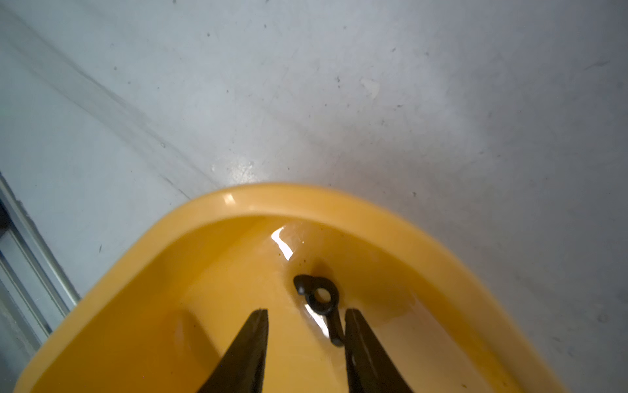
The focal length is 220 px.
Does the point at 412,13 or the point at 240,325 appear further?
the point at 240,325

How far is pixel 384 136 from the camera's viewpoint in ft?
0.31

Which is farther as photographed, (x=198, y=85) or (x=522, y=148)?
(x=198, y=85)

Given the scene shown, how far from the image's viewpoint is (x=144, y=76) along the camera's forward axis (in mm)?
115

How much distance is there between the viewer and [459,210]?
0.305ft

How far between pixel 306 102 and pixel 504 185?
0.09 m

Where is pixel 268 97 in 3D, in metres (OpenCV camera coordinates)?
(-0.019, -0.043, 0.103)

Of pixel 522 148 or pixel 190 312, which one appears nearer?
pixel 522 148

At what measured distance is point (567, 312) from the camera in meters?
0.09

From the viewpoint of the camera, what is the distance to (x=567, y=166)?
0.272ft

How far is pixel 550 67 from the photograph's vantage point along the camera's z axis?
0.08m

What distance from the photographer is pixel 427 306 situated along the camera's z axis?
101mm

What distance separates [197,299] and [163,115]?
0.10 metres

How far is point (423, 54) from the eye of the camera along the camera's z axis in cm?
8.7

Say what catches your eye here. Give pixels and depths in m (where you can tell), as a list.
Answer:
- storage box (288, 201)
- wing nut (320, 300): 0.109 m

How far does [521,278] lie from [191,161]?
161mm

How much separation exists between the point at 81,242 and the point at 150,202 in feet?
0.21

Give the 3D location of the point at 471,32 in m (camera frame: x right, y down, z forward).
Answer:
(0.062, -0.058, 0.083)
